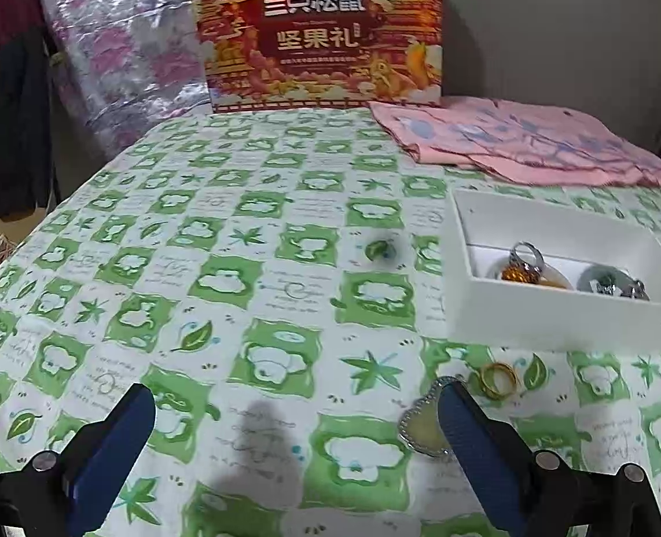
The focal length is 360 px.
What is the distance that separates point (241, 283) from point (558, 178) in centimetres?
35.2

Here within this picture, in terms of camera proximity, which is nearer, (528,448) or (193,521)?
(528,448)

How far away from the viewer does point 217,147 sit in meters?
0.42

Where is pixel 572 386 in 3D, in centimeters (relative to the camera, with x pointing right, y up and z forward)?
(13.6, -6.2, 15.7)

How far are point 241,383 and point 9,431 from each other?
148mm

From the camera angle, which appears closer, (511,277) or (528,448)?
(528,448)

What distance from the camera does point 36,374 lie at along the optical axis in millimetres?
158

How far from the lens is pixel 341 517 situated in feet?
0.38

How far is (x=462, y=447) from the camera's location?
9.1 cm

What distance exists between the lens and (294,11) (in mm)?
448

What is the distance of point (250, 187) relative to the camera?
0.32 metres

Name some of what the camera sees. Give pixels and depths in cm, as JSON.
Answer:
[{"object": "heart pendant", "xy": [423, 427], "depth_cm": 14.6}]

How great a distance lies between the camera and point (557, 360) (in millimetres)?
171

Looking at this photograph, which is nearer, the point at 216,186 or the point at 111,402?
the point at 111,402

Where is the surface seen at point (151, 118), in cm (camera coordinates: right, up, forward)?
(-40.2, 35.4, 69.5)

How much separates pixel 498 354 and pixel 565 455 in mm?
69

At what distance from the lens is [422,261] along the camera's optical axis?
23.6 cm

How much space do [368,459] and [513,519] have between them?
0.279 feet
